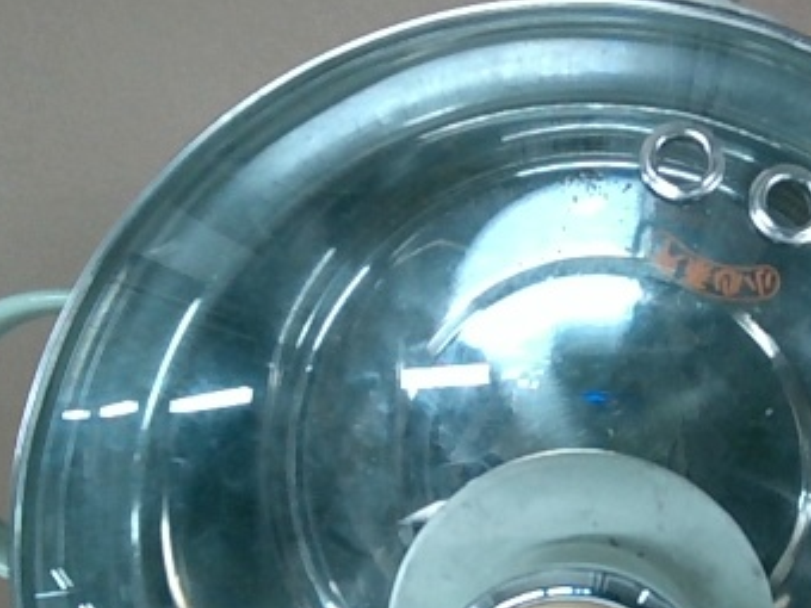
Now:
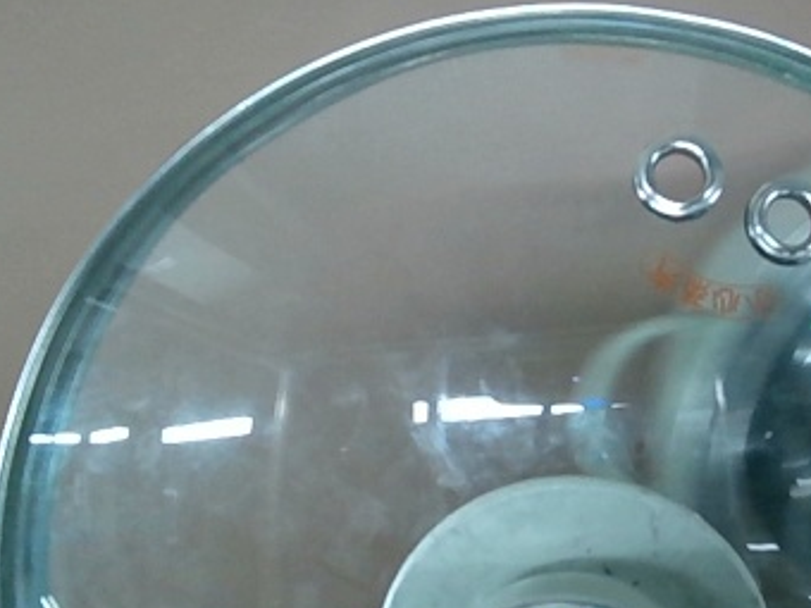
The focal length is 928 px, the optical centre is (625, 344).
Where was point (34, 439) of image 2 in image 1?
moved
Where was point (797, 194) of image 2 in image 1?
moved
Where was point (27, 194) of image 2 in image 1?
out of view
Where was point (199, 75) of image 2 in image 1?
out of view
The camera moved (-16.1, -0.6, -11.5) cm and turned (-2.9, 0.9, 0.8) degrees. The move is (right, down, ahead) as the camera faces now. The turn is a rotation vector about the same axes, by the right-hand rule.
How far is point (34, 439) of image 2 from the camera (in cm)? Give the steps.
Match in image 1: it moved, so can't triangulate
Depth ≈ 18.8 cm
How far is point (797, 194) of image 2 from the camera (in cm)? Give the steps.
Match in image 1: it moved, so can't triangulate
Depth ≈ 20.2 cm
